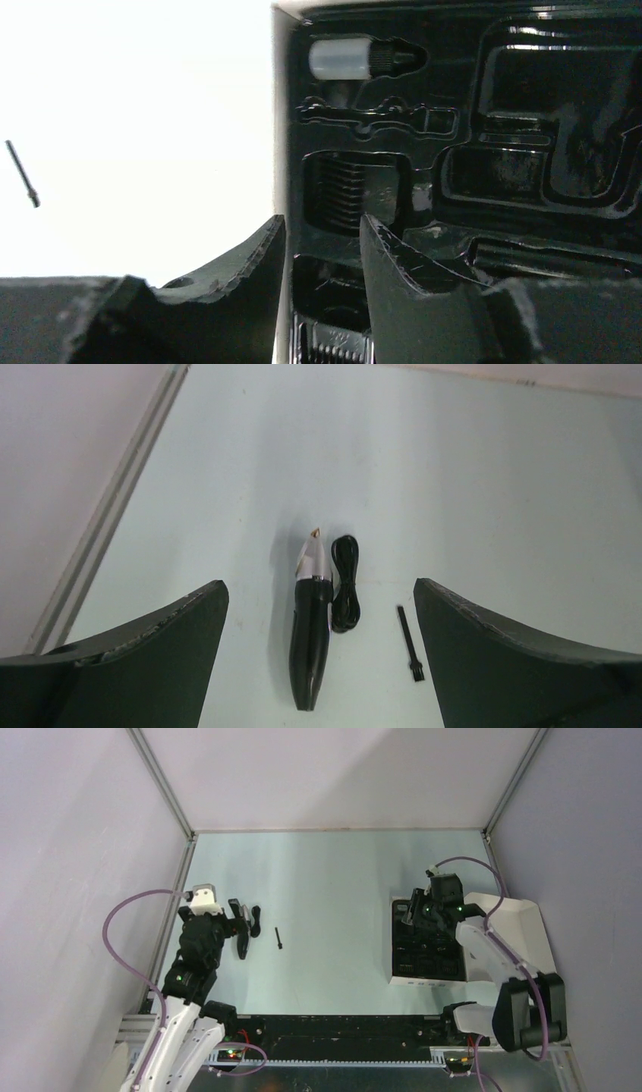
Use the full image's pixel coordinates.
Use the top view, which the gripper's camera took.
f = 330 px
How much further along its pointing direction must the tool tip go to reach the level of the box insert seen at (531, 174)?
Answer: Approximately 1.6 inches.
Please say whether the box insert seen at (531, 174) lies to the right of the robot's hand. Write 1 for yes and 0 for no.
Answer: 1
